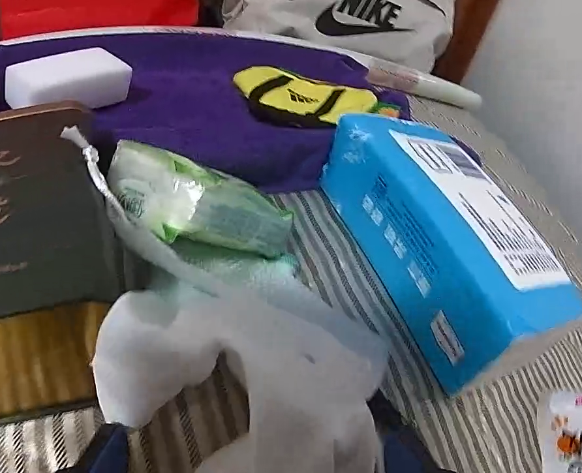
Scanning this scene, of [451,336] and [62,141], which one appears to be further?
[451,336]

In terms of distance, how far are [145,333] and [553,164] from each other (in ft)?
2.252

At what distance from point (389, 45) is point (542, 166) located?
333mm

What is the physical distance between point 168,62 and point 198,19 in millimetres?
135

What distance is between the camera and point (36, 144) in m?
0.127

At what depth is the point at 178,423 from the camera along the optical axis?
13.0 centimetres

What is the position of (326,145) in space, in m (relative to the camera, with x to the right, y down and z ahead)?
(0.022, -0.056, 0.240)

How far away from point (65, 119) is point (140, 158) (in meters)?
0.043

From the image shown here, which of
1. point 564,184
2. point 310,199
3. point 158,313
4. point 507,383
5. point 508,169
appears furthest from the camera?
point 564,184

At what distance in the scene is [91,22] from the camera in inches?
14.25

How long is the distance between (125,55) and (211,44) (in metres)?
0.082

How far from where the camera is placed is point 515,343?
13.5 centimetres

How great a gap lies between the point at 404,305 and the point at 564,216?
37.7cm

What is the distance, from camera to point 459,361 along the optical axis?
6.32 inches

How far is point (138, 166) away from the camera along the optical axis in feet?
0.458

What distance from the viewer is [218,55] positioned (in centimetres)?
36.0

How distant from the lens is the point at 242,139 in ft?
0.709

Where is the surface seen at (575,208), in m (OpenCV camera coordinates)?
(0.458, -0.073, 0.532)

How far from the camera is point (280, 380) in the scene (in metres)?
0.098

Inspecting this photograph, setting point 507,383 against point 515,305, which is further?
point 507,383

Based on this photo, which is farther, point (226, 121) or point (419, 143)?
point (226, 121)

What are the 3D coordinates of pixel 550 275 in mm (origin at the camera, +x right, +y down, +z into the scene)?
(130, 12, 170)

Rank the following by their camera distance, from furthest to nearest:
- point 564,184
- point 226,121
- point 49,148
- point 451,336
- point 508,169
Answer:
point 564,184 > point 508,169 > point 226,121 > point 451,336 > point 49,148
